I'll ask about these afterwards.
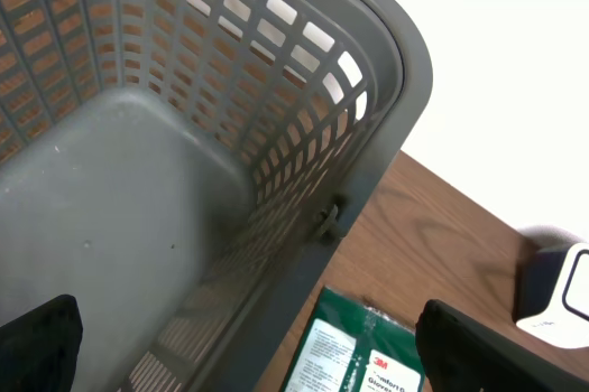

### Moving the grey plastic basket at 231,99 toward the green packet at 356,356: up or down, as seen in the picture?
down

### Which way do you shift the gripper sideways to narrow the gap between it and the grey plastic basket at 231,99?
left

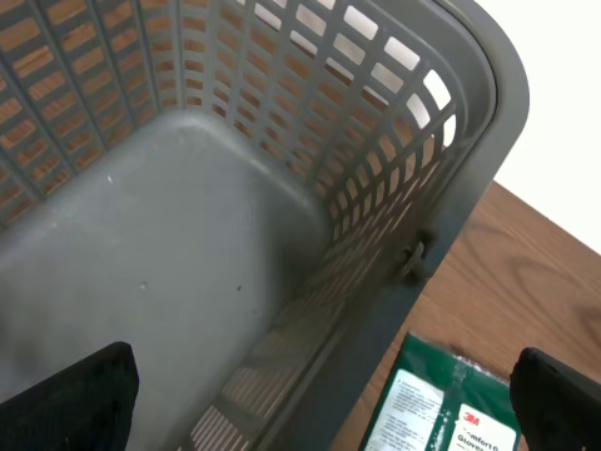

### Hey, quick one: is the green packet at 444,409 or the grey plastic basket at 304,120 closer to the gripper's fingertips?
the grey plastic basket

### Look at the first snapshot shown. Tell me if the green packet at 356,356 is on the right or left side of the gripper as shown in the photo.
right

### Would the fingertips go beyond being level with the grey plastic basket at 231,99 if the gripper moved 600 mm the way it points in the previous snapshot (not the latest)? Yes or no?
yes

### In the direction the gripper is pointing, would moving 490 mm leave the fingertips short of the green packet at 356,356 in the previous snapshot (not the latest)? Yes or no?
no

